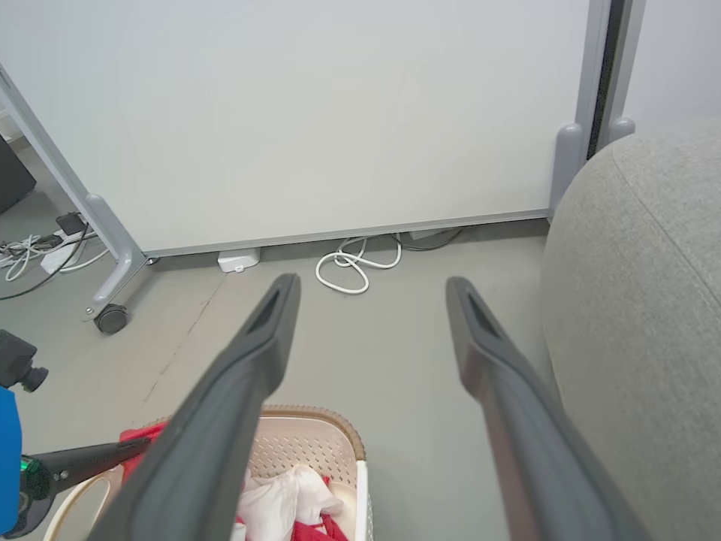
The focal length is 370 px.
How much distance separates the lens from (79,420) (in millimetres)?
641

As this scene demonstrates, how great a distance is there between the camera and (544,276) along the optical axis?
1.393ft

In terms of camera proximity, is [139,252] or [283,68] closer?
[283,68]

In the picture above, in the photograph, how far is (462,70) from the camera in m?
0.542

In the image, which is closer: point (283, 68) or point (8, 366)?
point (8, 366)

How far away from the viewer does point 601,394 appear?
25.8 centimetres

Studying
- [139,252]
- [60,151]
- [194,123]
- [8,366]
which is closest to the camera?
[8,366]

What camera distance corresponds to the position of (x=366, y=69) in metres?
0.559

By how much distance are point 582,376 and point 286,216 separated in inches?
24.13

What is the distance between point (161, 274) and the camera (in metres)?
0.933

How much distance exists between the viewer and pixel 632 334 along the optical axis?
0.225 metres

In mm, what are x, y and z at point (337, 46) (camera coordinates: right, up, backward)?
(-35, 336, -543)

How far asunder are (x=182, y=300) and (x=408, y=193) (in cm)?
55.1

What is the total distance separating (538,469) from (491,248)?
0.740 meters

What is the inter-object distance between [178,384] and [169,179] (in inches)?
15.57

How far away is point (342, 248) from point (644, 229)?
25.60 inches

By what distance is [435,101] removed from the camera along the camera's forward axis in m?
0.578

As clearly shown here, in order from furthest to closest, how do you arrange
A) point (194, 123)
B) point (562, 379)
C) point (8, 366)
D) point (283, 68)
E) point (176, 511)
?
1. point (194, 123)
2. point (283, 68)
3. point (562, 379)
4. point (8, 366)
5. point (176, 511)

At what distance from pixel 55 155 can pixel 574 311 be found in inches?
37.05

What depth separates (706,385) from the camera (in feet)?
0.551

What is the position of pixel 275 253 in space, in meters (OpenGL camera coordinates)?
(-0.207, 0.041, -0.900)

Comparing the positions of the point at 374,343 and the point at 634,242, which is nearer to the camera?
the point at 634,242

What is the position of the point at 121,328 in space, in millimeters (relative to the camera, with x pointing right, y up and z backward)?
(-517, -126, -806)
